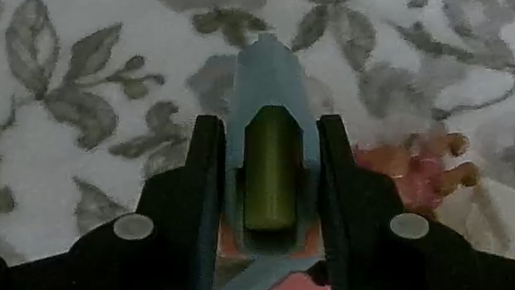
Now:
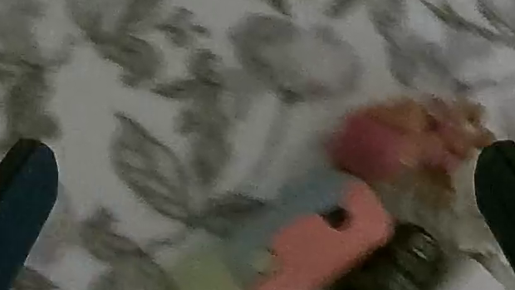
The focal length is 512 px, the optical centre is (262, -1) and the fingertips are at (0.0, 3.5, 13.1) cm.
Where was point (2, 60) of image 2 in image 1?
out of view
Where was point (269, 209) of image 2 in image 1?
[250, 271]
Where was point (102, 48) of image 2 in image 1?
[52, 107]
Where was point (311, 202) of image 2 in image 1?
[294, 260]
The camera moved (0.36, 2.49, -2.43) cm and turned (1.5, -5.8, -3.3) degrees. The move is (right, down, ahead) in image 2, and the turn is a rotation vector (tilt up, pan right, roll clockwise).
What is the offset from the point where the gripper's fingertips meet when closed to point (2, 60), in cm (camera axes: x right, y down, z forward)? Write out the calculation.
Same point in image 1: out of view, so can't triangulate
Depth by eye ≈ 22.7 cm
Right of the camera ≈ -12.8 cm
Down from the camera ≈ 3.0 cm
Offset = (right, down, depth) - fingertips = (-12.8, 3.0, 22.7) - (0.0, 3.5, 13.1) = (-12.8, -0.5, 9.6) cm
Between the fingers? no
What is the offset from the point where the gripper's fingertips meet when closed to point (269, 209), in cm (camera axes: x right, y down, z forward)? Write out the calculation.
Same point in image 1: (250, 271)
Lens distortion: too large to triangulate
Depth by eye ≈ 20.9 cm
Right of the camera ≈ 0.3 cm
Down from the camera ≈ 9.1 cm
Offset = (right, down, depth) - fingertips = (0.3, 9.1, 20.9) - (0.0, 3.5, 13.1) = (0.3, 5.6, 7.8) cm
Between the fingers? no
